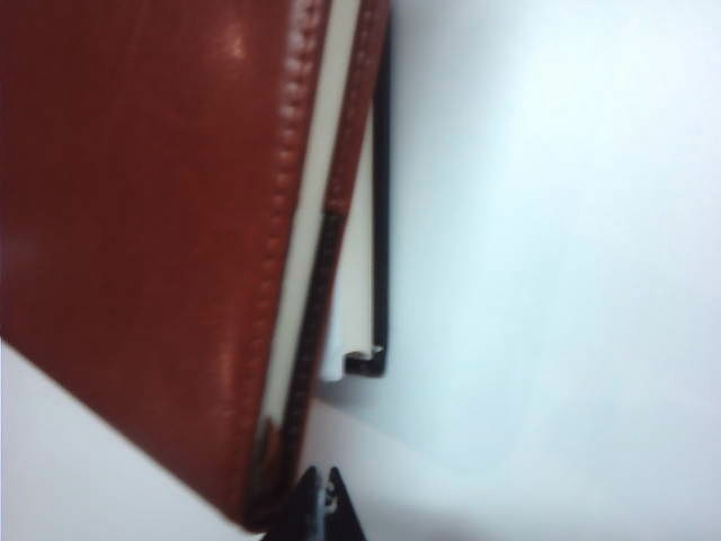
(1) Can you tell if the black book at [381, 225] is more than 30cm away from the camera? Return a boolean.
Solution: False
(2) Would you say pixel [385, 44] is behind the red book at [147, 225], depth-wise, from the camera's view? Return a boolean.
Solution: True
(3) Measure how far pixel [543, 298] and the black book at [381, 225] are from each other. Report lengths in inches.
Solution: 1.8in.
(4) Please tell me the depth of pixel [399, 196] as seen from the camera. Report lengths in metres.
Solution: 0.140m.
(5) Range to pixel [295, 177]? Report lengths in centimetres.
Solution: 9.0cm.
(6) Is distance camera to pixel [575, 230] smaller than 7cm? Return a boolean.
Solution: False
